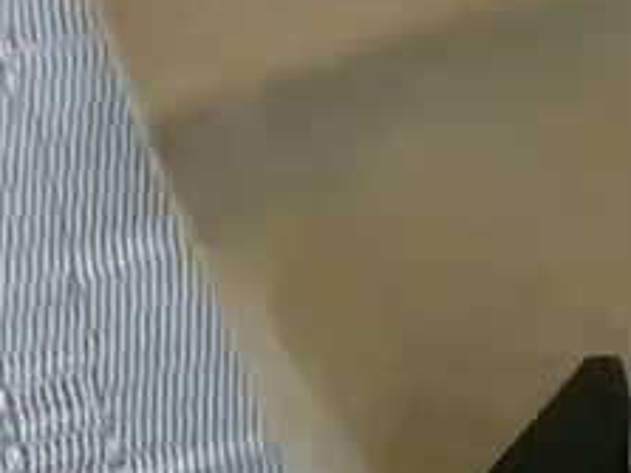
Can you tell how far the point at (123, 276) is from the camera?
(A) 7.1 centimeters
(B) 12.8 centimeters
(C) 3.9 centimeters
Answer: (B) 12.8 centimeters
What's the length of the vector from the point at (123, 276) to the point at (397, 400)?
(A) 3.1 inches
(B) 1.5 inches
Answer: (B) 1.5 inches
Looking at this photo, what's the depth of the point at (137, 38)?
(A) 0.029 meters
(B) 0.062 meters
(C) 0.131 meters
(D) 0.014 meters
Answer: (C) 0.131 meters
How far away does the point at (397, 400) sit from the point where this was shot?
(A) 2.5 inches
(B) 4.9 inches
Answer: (B) 4.9 inches
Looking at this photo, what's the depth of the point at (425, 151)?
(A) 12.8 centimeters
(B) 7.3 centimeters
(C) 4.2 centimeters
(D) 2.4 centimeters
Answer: (A) 12.8 centimeters
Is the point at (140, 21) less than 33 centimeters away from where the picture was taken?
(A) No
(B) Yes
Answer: (B) Yes
